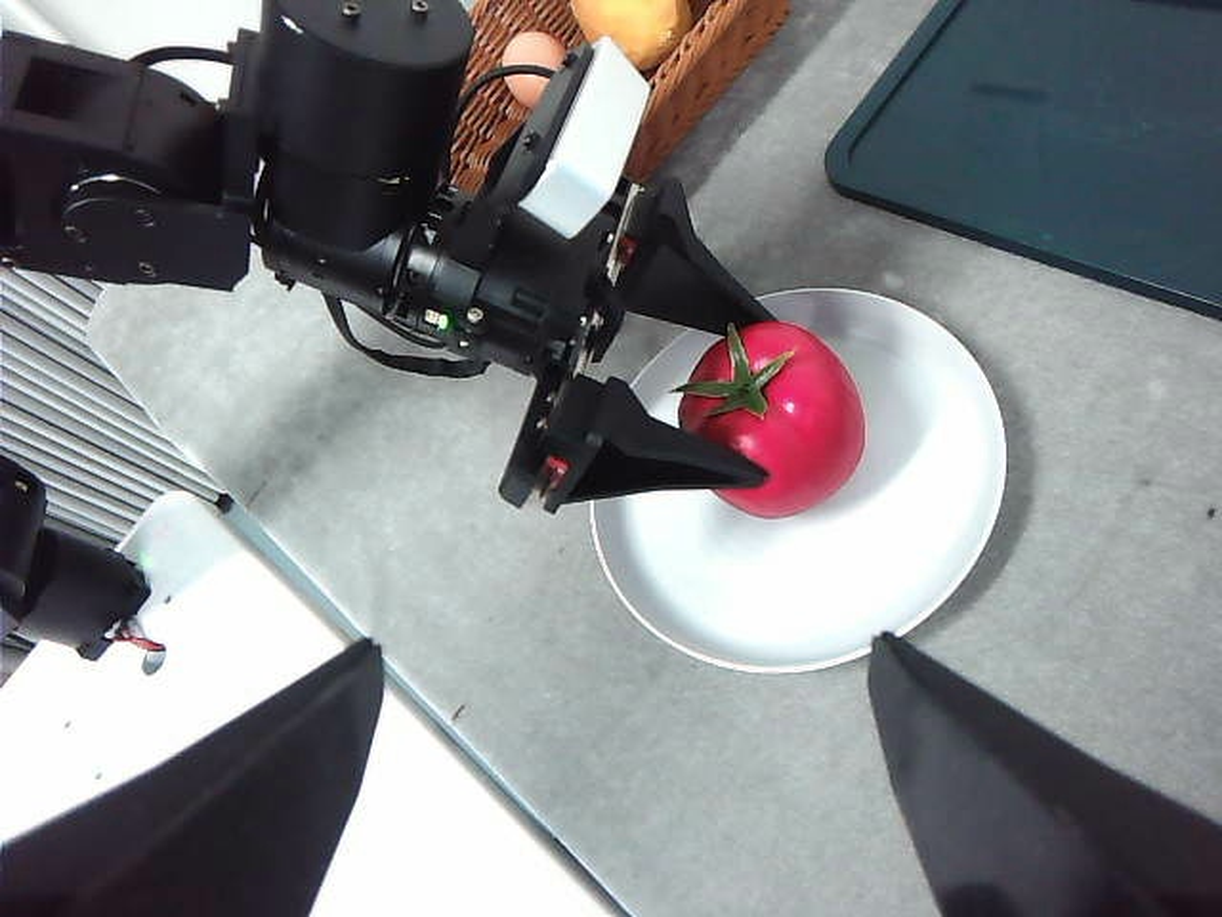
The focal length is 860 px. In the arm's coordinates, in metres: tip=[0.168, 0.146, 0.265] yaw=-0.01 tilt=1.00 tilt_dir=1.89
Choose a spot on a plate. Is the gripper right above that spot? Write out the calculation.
Plate: at (915, 514)
Spot straight below the gripper: (923, 862)
Offset right in the picture: about 0.021 m
Offset up in the picture: about 0.130 m
Picture right, in the arm's axes = (cos(yaw), sin(yaw)) = (cos(-0.01), sin(-0.01)) = (1.000, -0.010)
Picture up, in the arm's axes = (-sin(yaw), cos(yaw)) = (0.010, 1.000)
Move = offset right * picture right + offset up * picture up = 0.021 * (1.000, -0.010) + 0.130 * (0.010, 1.000) = (0.022, 0.130) m
Goal = tip + move = (0.168, 0.146) + (0.022, 0.130) = (0.190, 0.276) m
Length of the move = sqrt(0.022^2 + 0.130^2) = 0.132 m
Lined up (within 0.02 m)? 0.132 >= 0.02, so no
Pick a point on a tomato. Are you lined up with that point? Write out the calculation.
Tomato: at (783, 421)
Spot straight below the gripper: (923, 862)
Offset right in the picture: about -0.013 m
Offset up in the picture: about 0.144 m
Picture right, in the arm's axes = (cos(yaw), sin(yaw)) = (cos(-0.01), sin(-0.01)) = (1.000, -0.010)
Picture up, in the arm's axes = (-sin(yaw), cos(yaw)) = (0.010, 1.000)
Move = offset right * picture right + offset up * picture up = -0.013 * (1.000, -0.010) + 0.144 * (0.010, 1.000) = (-0.012, 0.144) m
Goal = tip + move = (0.168, 0.146) + (-0.012, 0.144) = (0.156, 0.290) m
Length of the move = sqrt((-0.012)^2 + 0.144^2) = 0.144 m
Lined up (within 0.02 m)? 0.144 >= 0.02, so no
